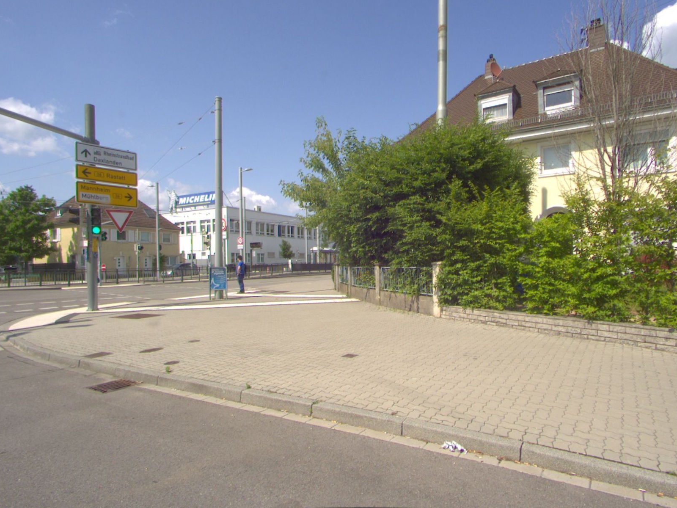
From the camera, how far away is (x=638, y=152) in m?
10.2

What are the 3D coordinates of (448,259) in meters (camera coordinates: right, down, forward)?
(2.94, 0.13, 10.87)

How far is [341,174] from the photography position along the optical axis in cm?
1571

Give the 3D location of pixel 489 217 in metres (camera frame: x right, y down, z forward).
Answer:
(3.08, -0.72, 8.31)

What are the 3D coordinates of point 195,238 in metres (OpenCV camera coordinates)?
(-23.29, -2.35, 69.69)

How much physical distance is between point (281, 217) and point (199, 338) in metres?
70.8

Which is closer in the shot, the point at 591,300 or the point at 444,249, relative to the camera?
the point at 591,300

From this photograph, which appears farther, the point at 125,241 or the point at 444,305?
the point at 125,241

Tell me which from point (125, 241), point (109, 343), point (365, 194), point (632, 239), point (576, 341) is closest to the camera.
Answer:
point (632, 239)

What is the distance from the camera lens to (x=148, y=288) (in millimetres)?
23777

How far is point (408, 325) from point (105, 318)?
27.1 ft

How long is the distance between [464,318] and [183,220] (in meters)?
69.0

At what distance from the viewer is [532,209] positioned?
54.4 ft

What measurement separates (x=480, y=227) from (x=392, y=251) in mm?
3961

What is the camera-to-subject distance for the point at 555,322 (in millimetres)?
6838

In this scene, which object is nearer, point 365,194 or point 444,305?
point 444,305

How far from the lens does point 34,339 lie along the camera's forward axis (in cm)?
844

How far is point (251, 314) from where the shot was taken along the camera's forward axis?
1134 centimetres

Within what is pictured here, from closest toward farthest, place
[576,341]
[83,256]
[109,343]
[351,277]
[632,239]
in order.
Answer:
[632,239] → [576,341] → [109,343] → [351,277] → [83,256]

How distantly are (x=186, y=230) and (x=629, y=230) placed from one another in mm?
71278

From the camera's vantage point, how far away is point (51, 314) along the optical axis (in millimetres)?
12694

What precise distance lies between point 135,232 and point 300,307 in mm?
46380

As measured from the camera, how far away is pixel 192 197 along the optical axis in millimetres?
69979
